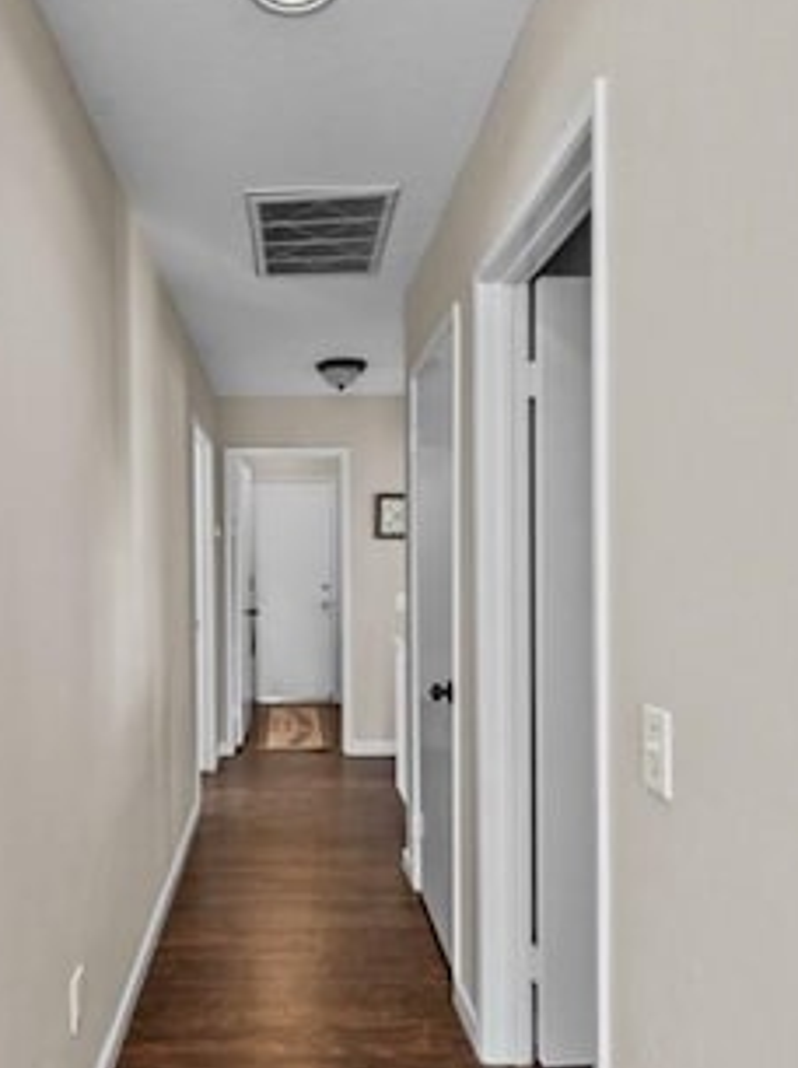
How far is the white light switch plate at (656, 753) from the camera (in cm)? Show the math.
Opposite edges: (657, 706), (657, 798)
True span ≈ 12.4 cm
Span in the image = 798 - 706 = 92 px
Focal length ≈ 900 px
Distance from the camera = focal length * true span / span in the image = 900 * 12.4 / 92 = 121.3 cm
